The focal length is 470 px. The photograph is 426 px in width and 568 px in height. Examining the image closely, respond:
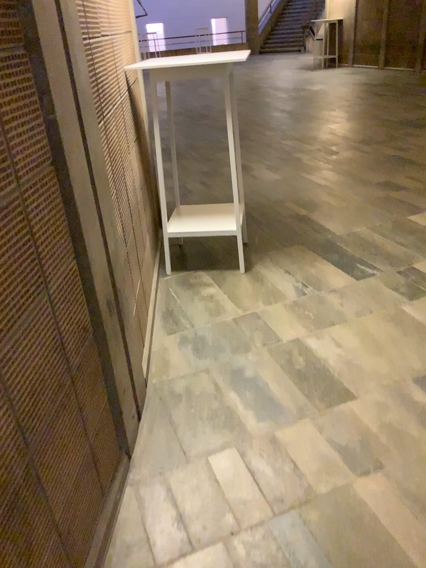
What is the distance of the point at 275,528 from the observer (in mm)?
1413

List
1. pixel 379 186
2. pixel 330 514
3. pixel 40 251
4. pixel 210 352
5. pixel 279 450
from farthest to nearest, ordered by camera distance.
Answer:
pixel 379 186 → pixel 210 352 → pixel 279 450 → pixel 330 514 → pixel 40 251

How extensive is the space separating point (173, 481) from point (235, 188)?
1859 millimetres

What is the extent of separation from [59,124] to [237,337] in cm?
139

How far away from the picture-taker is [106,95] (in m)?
1.82

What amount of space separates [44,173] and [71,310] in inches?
14.1

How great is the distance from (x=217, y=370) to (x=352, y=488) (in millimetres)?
756

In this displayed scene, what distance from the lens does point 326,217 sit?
3.54 meters

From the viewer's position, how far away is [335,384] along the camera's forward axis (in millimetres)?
1944

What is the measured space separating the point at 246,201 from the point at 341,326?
1884 millimetres

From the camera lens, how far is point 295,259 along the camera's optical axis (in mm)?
2961

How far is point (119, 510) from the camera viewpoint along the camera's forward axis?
1.48 metres

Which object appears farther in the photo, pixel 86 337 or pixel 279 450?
pixel 279 450

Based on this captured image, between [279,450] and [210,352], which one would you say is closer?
[279,450]

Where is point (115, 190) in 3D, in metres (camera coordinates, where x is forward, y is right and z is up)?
(1.85, -0.38, 0.34)

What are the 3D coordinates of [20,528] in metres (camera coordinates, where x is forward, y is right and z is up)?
(0.96, -0.39, -0.51)

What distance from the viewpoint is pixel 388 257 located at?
2.88 m

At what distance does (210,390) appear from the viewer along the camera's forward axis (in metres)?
1.97

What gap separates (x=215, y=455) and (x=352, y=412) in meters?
0.55

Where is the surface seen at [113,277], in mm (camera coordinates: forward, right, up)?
(1599, -336, 2)

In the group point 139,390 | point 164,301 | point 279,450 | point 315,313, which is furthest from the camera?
point 164,301

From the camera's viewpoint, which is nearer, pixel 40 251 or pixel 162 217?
pixel 40 251

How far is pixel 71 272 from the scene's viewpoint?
124cm
